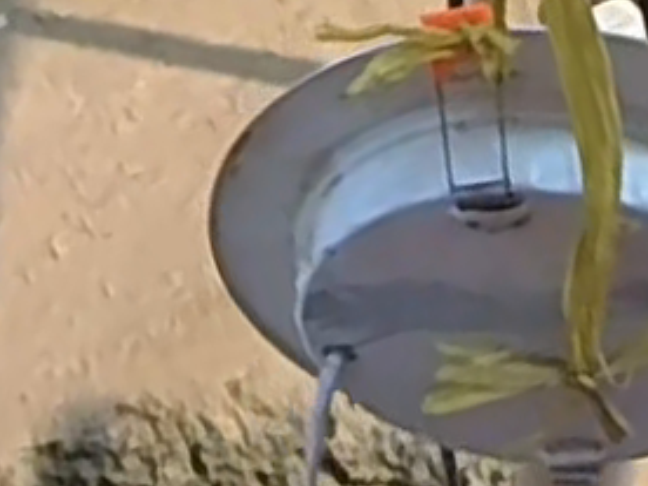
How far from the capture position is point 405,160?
359 mm

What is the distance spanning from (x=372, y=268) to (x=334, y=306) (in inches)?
0.89

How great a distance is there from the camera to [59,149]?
86.06 inches

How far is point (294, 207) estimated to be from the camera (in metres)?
0.398

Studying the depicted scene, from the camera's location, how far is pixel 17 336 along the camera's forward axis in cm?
197.4

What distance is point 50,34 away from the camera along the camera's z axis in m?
2.312

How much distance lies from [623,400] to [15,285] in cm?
168.9

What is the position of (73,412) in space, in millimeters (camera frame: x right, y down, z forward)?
(-306, 209, 1888)

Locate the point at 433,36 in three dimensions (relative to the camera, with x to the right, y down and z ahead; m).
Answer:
(0.024, -0.046, 0.333)

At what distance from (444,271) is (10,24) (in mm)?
2083

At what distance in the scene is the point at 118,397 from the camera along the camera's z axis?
1893mm

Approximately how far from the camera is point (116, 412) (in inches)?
74.00

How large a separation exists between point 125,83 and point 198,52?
117mm

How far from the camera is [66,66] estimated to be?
228.2 centimetres

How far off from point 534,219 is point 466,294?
0.036 m

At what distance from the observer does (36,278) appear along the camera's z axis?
6.663 ft

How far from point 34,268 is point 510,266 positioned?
68.17 inches

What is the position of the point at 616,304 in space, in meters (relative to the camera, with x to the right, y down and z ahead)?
(0.072, 0.015, 0.361)
